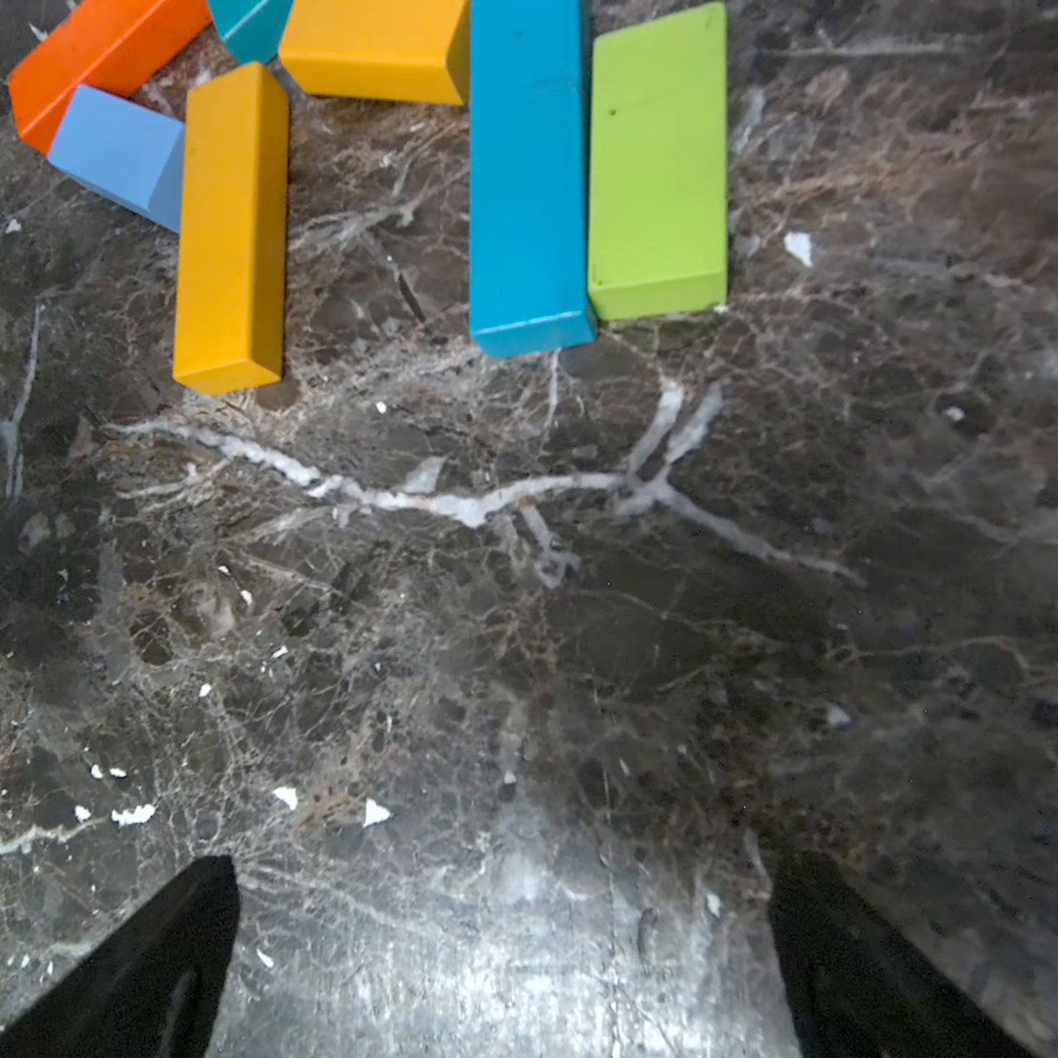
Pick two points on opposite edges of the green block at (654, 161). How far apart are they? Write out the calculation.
True size ≈ 3.0 cm
Edges: (591, 161), (726, 161)
Size in pixels = 726 − 591 = 135 px
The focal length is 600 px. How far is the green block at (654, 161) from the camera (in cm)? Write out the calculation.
Distance from the camera = focal length × true size / size in pixels = 600 × 3.0 / 135 = 13.3 cm
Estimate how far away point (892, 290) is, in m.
0.128
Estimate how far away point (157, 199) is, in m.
0.193
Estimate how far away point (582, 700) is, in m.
0.141
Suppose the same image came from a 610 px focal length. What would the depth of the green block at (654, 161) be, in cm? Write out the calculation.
Distance from the camera = focal length × true size / size in pixels = 610 × 3.0 / 135 = 13.6 cm
